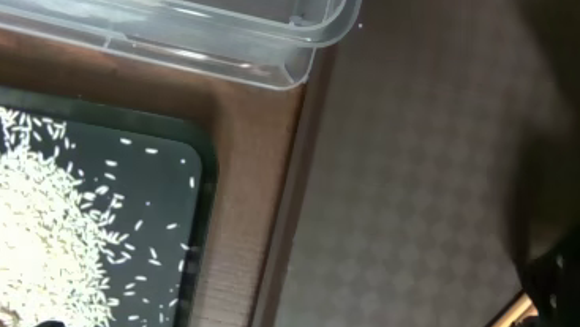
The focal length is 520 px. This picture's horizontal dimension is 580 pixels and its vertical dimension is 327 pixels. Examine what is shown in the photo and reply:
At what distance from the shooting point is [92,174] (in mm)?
300

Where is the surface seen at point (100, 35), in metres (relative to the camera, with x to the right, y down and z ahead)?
(-0.112, -0.075, 0.301)

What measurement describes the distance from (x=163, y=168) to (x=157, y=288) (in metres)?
0.071

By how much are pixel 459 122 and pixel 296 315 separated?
15.9 cm

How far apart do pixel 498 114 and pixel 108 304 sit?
0.270 meters

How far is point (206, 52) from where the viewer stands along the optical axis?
305 millimetres

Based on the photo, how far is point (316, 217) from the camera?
31.6 centimetres

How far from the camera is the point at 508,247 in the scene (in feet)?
1.088

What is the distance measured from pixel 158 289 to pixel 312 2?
19.5cm

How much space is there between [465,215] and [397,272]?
5.7cm

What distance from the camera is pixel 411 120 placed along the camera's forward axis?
326 mm

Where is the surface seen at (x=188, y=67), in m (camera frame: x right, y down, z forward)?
(-0.061, -0.058, 0.309)

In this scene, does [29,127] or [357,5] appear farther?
[29,127]

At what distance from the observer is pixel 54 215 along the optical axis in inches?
11.66

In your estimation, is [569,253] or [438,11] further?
[438,11]

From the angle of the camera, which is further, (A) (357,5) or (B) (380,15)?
(B) (380,15)

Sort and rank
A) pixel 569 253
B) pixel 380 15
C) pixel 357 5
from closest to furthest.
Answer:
pixel 357 5 → pixel 569 253 → pixel 380 15

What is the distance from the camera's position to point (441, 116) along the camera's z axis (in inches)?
12.94

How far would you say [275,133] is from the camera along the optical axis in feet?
1.036

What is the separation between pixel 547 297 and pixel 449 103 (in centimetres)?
12.9

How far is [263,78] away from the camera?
1.026 feet

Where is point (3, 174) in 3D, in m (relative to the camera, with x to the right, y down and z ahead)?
(-0.165, 0.006, 0.293)

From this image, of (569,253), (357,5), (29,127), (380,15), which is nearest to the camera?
(357,5)
